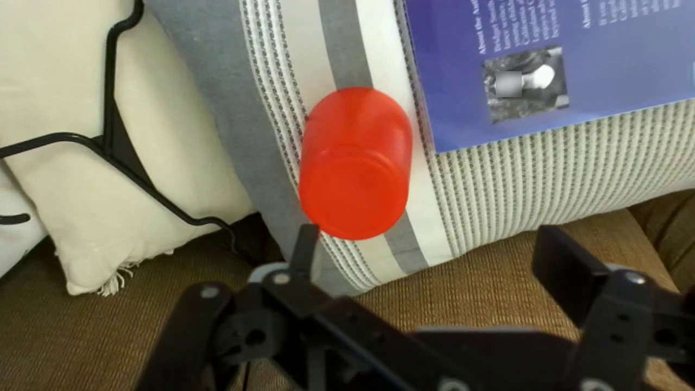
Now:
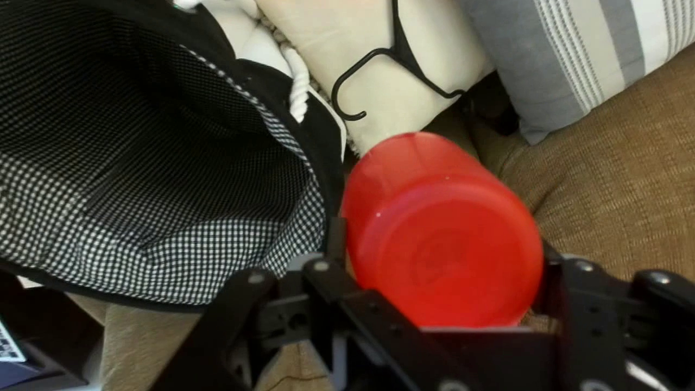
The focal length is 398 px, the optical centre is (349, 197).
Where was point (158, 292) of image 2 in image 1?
out of view
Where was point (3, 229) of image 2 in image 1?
out of view
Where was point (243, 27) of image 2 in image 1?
out of view
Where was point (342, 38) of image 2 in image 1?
[27, 102]
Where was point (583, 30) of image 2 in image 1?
hidden
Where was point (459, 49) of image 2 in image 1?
[209, 167]
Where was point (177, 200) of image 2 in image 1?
out of view
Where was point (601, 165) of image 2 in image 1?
hidden
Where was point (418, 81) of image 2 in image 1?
[144, 192]
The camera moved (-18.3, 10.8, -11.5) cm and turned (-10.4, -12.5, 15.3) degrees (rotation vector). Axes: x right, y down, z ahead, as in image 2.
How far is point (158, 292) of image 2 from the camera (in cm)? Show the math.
Match in image 1: out of view, so can't triangulate
Depth ≈ 47.8 cm
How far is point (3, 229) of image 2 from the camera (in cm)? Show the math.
Match in image 1: out of view, so can't triangulate
Depth ≈ 44.2 cm
